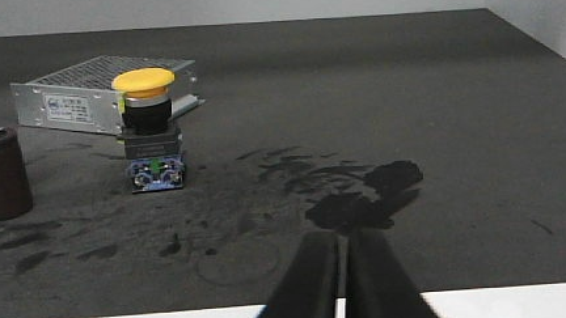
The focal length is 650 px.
Identify whether the yellow button @ (148,81) is left or right of the gripper in the image. Answer: left
How far is the yellow button @ (148,81) in front of your fingers, counting only the gripper's forward direction? Answer: 29.3 cm
